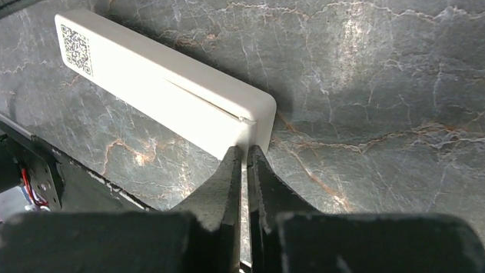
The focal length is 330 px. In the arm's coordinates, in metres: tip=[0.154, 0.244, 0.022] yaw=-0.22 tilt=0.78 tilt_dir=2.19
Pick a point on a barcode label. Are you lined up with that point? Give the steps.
Barcode label: at (77, 47)
Going straight down, the gripper lands at: (267, 136)
Gap right in the picture ~ -0.119 m
Gap up in the picture ~ 0.035 m
Picture right, in the arm's axes = (cos(yaw), sin(yaw)) = (cos(-0.22), sin(-0.22)) = (0.976, -0.218)
Picture up, in the arm's axes = (-sin(yaw), cos(yaw)) = (0.218, 0.976)
Move = gap right * picture right + gap up * picture up = -0.119 * (0.976, -0.218) + 0.035 * (0.218, 0.976) = (-0.109, 0.060) m
Goal = tip + move = (0.154, 0.244) + (-0.109, 0.060) = (0.045, 0.304) m
Length of the move = sqrt((-0.109)**2 + 0.060**2) = 0.124 m
Lined up (within 0.02 m)? 0.124 >= 0.02, so no
